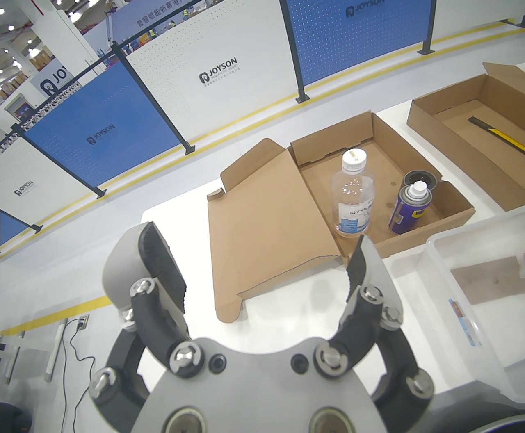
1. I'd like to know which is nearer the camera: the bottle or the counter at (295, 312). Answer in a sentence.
The bottle is nearer the lens.
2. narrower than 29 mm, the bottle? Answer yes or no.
no
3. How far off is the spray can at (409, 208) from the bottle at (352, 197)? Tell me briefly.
Close to 94 mm.
